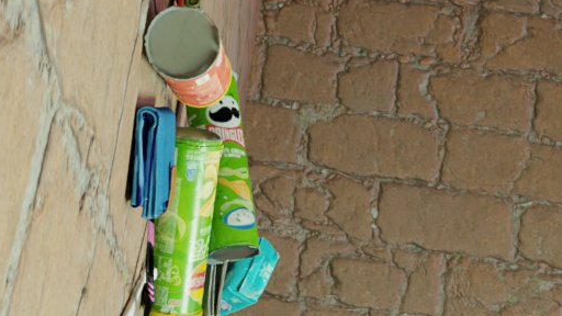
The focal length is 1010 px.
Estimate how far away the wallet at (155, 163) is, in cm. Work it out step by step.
Edge pixels: (156, 106), (150, 220)
Real span parallel to the image plane ≈ 11.1 cm
Span in pixels = √((156 − 150)² + (220 − 106)²) = 114 px
Distance = focal length × real span / span in pixels = 1010 × 11.1 / 114 = 98.3 cm
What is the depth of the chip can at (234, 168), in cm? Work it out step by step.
Edge pixels: (232, 74), (258, 253)
Real span parallel to the image plane ≈ 22.1 cm
Span in pixels = √((258 − 232)² + (253 − 74)²) = 181 px
Distance = focal length × real span / span in pixels = 1010 × 22.1 / 181 = 123.3 cm
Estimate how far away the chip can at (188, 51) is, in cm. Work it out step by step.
Edge pixels: (157, 14), (223, 95)
Real span parallel to the image plane ≈ 10.4 cm
Span in pixels = √((223 − 157)² + (95 − 14)²) = 104 px
Distance = focal length × real span / span in pixels = 1010 × 10.4 / 104 = 101.0 cm
